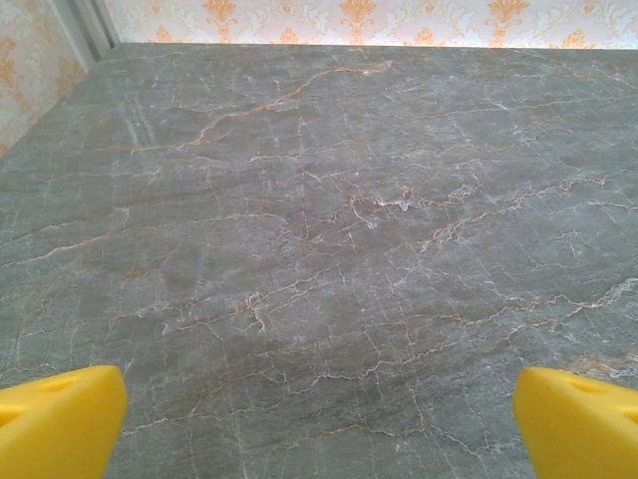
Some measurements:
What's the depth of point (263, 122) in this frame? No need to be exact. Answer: 0.30 m
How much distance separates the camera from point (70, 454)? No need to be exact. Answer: 0.08 m
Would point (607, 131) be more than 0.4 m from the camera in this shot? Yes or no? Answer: no
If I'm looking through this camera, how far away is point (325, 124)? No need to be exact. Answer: 0.30 m
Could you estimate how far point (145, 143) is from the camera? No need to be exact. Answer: 0.30 m
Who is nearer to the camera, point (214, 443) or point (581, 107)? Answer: point (214, 443)
